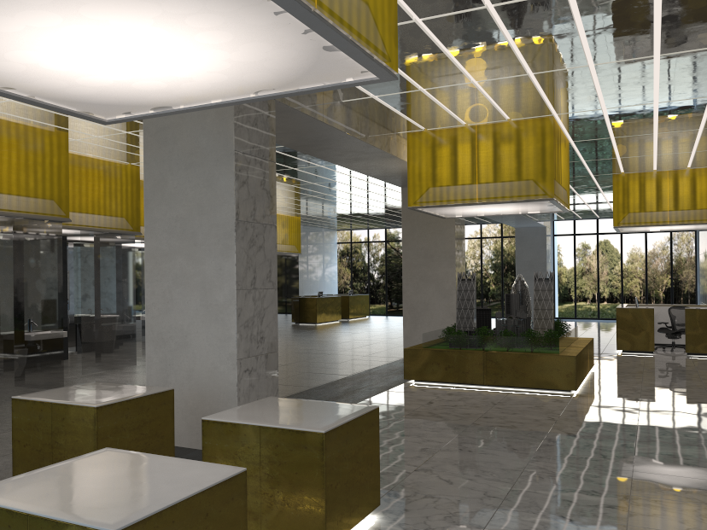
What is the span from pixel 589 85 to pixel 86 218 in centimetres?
1201

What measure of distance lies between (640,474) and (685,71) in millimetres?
7008

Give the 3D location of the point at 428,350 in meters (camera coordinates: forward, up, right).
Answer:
(17.84, -2.00, 1.67)

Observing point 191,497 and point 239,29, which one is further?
point 239,29

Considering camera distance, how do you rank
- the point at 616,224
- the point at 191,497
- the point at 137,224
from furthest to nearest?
the point at 616,224 → the point at 137,224 → the point at 191,497

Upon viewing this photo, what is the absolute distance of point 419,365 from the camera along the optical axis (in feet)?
58.8

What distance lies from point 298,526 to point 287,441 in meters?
0.76

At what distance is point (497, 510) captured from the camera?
8316 mm

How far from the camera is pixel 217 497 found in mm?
4764

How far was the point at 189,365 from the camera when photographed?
1057 centimetres

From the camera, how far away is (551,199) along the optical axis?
16685 millimetres

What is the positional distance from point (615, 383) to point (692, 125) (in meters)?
6.11

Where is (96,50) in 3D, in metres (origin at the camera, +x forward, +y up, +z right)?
(4.95, 1.53, -1.79)

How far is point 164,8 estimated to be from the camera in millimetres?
4286

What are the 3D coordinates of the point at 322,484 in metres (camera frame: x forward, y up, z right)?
(6.54, -1.95, -0.29)

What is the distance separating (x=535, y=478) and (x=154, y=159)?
683cm

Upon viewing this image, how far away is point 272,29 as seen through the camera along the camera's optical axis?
482 cm

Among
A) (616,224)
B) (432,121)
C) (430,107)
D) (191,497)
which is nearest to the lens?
(191,497)

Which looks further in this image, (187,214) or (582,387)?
(582,387)

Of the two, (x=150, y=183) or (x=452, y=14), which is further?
(x=150, y=183)

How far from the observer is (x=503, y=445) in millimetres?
11559

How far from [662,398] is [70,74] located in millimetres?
14652

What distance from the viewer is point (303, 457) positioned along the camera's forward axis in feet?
21.7
